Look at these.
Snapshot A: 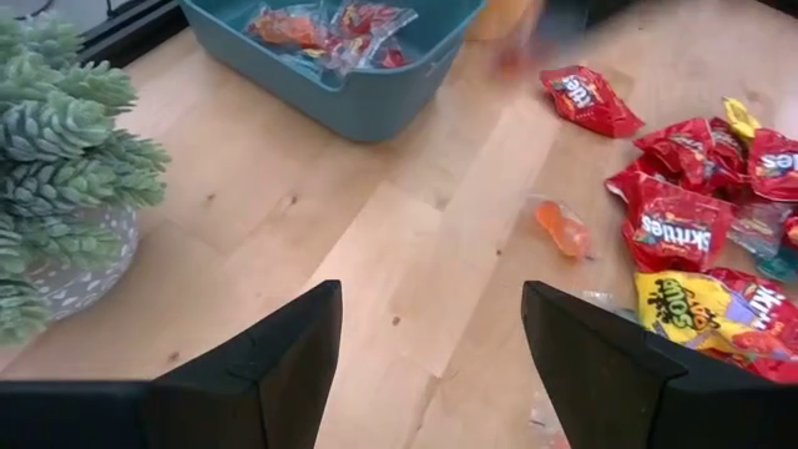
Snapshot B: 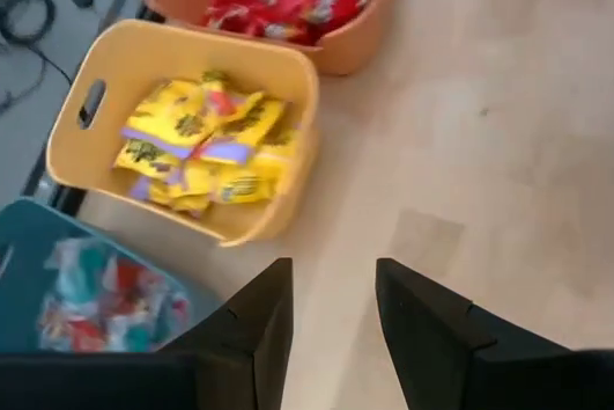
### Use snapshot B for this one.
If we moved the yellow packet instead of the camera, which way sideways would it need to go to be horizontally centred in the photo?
Right

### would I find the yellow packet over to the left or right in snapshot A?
Right

